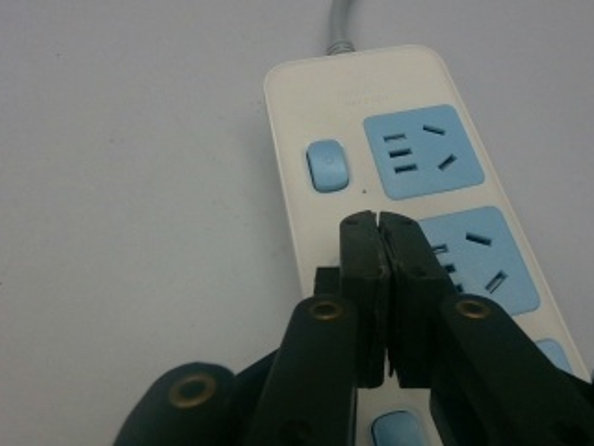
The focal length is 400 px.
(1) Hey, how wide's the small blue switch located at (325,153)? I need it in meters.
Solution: 0.011 meters
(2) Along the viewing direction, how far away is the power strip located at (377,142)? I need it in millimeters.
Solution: 137 millimeters
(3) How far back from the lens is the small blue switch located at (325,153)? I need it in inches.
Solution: 5.2 inches
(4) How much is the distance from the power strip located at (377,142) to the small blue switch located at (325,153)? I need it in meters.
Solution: 0.019 meters
